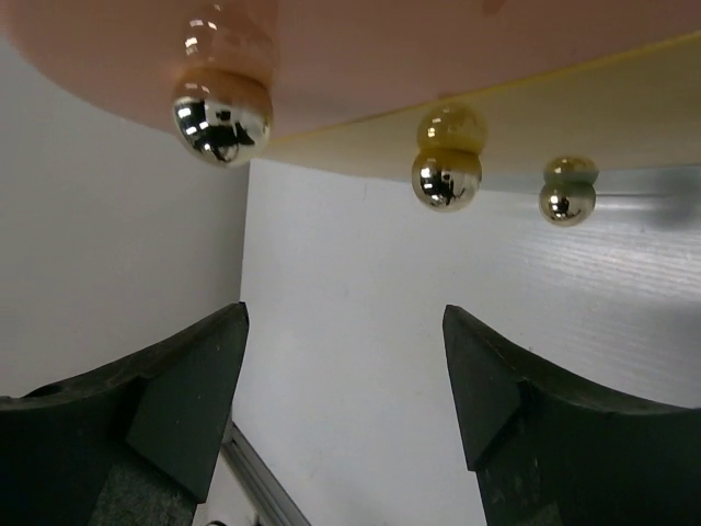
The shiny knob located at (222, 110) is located 0.08 m from the end effector's fingertips.
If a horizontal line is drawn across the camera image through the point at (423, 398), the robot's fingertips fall above it.
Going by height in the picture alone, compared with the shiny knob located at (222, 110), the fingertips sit lower.
